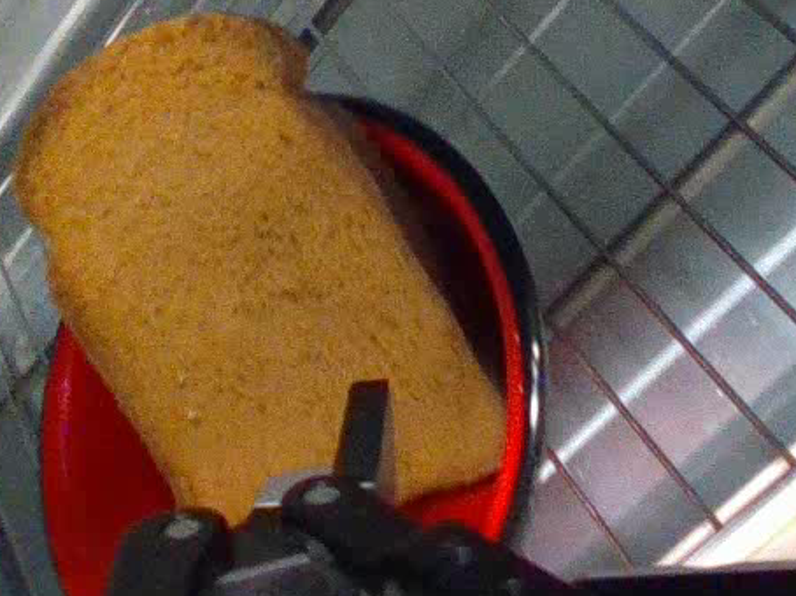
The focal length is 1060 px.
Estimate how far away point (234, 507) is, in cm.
28.6
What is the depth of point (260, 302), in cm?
28.6
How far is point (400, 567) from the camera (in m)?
0.118
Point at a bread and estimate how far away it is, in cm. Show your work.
Location: (237, 276)
Edge pixels: (97, 367), (389, 210)
Size in the image = √((389 − 97)² + (367 − 210)²) = 332 px
Real size ≈ 9.2 cm
Depth = focal length × real size / size in the image = 1060 × 9.2 / 332 = 29.4 cm
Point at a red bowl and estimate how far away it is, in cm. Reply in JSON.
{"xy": [102, 481], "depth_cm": 32.5}
